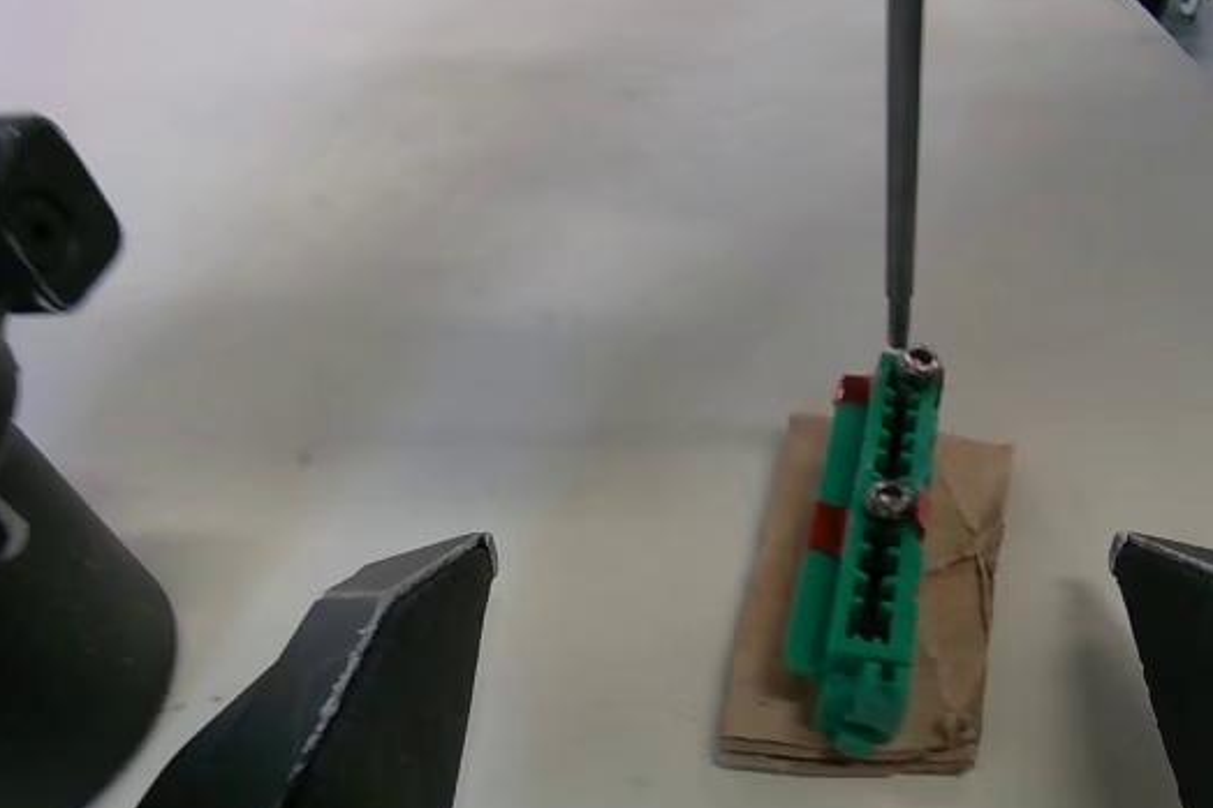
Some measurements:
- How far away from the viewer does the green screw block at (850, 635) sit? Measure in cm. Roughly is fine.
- Approximately 10 cm.
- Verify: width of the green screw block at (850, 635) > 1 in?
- No.
